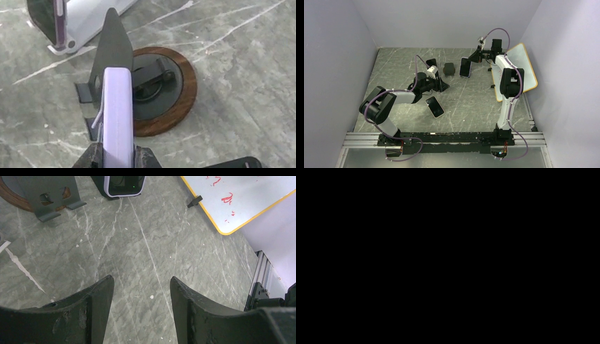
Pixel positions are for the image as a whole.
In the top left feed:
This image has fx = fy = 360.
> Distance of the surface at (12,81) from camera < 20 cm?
no
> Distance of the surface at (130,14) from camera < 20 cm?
no
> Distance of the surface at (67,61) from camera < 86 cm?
yes
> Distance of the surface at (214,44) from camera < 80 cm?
yes
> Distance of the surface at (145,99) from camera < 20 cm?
no
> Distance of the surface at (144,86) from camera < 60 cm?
yes
